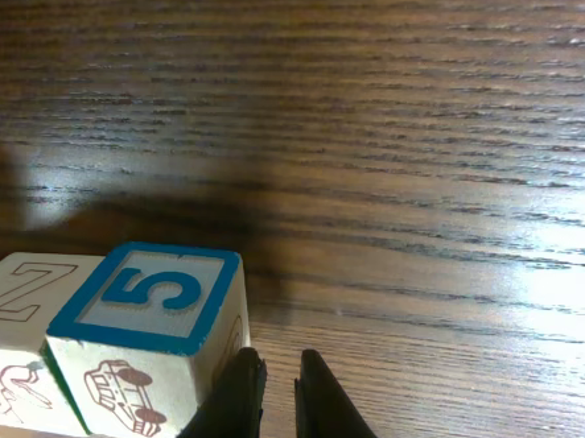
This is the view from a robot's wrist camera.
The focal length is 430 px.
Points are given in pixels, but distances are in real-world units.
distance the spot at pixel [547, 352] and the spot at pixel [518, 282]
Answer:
Approximately 21 mm.
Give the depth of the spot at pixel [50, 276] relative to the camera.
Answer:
Approximately 94 mm.
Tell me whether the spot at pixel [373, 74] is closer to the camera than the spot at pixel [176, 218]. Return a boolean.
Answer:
True
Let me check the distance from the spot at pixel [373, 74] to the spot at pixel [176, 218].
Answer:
Approximately 51 mm.
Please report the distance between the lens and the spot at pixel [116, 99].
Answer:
Approximately 81 mm.
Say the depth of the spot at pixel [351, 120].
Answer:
Approximately 76 mm.
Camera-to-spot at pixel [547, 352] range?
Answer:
Approximately 96 mm.
